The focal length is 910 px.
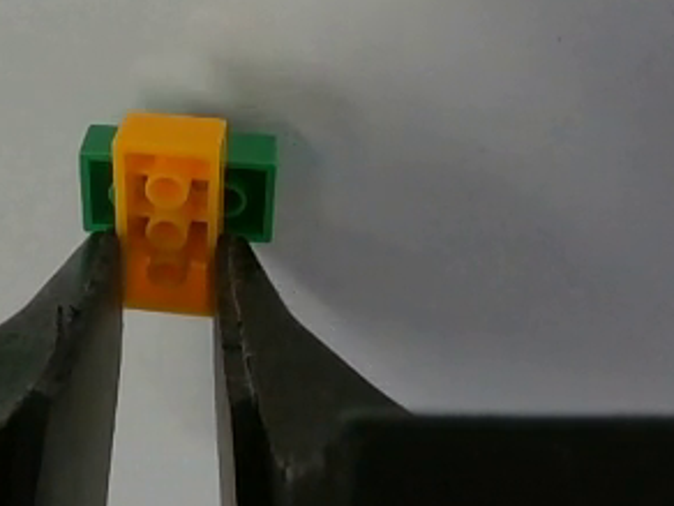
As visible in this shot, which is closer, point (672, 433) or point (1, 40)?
point (672, 433)

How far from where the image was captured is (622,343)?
17.8cm

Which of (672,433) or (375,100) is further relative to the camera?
(375,100)

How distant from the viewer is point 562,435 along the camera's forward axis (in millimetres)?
37

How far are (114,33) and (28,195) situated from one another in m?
0.041

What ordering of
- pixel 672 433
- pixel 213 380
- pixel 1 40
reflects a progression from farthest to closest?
pixel 1 40 > pixel 213 380 > pixel 672 433

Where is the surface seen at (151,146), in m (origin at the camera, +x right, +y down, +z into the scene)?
(-0.027, -0.016, 0.132)

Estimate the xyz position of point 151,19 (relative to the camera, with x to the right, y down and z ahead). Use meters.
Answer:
(-0.031, -0.039, 0.148)

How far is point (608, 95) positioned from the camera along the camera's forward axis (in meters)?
0.150

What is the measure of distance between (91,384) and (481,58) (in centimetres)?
8.9

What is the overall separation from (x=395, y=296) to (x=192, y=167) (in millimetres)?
57

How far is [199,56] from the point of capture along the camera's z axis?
0.151m

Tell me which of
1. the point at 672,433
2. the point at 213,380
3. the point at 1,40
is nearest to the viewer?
the point at 672,433

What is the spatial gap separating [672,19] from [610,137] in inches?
0.84

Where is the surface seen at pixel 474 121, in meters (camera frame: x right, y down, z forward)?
(0.022, -0.022, 0.154)

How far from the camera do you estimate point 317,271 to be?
0.574 ft

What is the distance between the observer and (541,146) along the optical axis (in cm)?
15.6

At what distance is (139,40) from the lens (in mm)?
150

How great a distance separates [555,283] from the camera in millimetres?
171

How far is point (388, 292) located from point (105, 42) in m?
0.070

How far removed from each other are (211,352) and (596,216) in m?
0.090

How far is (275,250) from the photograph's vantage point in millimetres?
173
